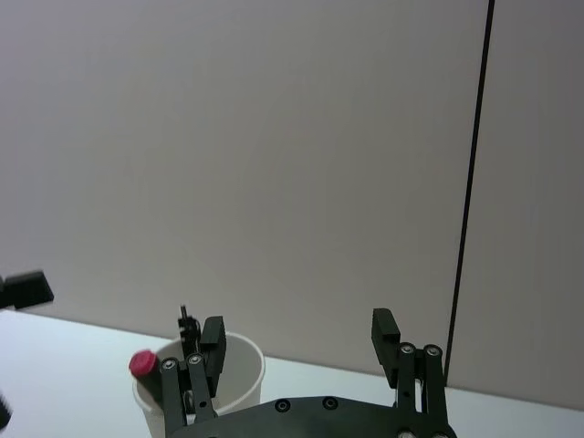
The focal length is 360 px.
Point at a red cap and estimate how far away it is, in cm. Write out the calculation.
Location: (141, 364)
Endpoints: (137, 351), (149, 374)
Apparent size = √((149 − 137)² + (374 − 351)²) = 26 px
Physical size ≈ 1.5 cm
Depth = focal length × physical size ÷ apparent size = 360 × 1.5 ÷ 26 = 20.8 cm
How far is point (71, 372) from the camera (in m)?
0.422
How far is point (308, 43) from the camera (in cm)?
31.0
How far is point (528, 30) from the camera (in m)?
0.259
